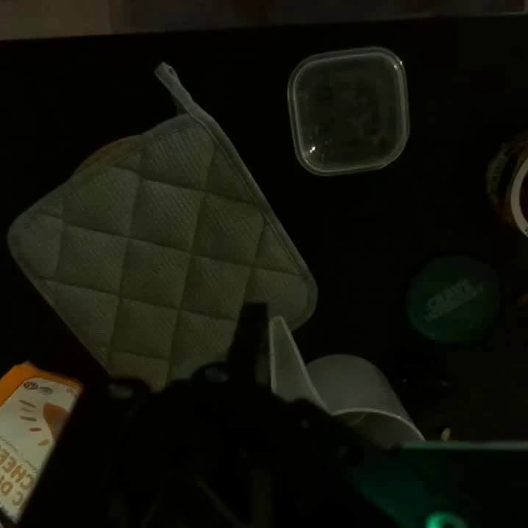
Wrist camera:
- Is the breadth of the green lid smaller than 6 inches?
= yes
